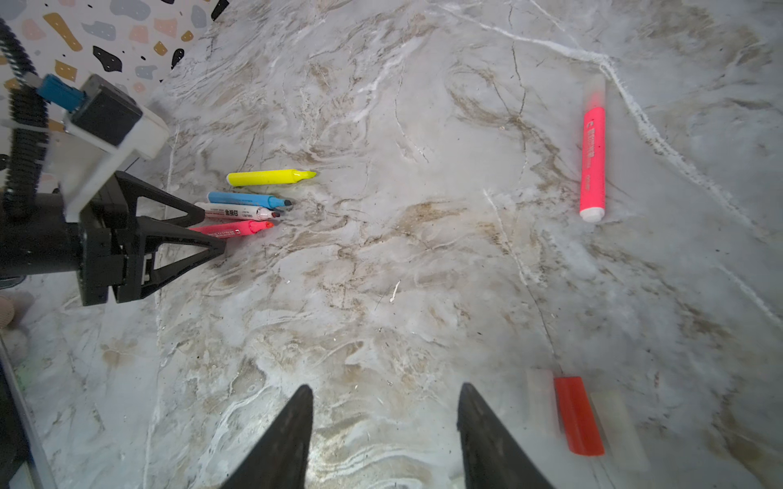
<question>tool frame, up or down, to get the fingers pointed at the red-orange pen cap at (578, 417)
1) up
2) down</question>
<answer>2)</answer>
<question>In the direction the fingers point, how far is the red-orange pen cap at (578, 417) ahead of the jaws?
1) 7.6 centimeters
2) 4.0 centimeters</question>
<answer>2)</answer>
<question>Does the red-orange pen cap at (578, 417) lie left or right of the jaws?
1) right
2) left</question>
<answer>1)</answer>
